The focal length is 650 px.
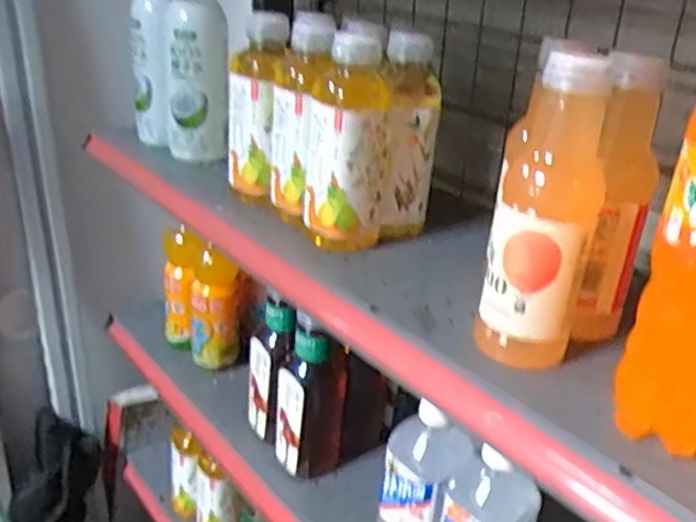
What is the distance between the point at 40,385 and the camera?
116.4cm

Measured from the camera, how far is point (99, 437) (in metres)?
1.238

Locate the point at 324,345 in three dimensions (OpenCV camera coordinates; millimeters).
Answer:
(-23, 87, 663)

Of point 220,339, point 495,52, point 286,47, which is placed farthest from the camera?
point 220,339

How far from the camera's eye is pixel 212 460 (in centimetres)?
95.8

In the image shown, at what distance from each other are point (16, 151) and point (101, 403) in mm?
520

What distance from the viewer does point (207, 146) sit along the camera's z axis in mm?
766

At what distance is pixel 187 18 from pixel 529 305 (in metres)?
0.493

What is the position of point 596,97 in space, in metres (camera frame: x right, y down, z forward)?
(0.147, -0.097, 0.376)

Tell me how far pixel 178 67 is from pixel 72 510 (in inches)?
35.68

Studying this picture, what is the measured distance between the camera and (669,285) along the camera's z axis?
0.343 m

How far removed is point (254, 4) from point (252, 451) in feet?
1.996

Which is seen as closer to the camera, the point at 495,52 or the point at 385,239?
the point at 385,239

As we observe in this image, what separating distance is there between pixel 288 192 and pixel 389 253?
0.113 metres

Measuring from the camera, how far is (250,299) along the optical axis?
887 mm

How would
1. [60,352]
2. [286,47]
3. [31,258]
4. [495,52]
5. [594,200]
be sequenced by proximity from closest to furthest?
[594,200] < [286,47] < [495,52] < [31,258] < [60,352]

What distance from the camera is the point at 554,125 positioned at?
385 mm

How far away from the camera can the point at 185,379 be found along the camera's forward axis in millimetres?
900

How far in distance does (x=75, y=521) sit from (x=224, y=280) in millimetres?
698

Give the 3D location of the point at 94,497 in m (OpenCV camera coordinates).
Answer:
(-0.473, 0.443, 1.241)

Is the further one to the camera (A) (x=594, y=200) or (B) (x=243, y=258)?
(B) (x=243, y=258)

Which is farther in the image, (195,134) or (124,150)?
(124,150)

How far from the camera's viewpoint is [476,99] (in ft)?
2.393
